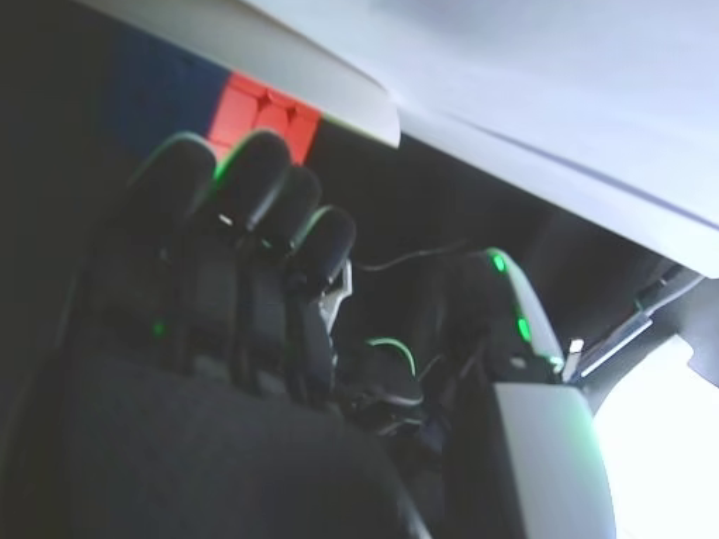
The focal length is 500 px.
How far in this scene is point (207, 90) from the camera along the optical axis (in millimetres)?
246

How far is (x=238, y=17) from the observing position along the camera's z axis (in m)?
0.196

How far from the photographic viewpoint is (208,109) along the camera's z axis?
24.5cm

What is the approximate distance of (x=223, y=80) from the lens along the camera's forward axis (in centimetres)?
24.1
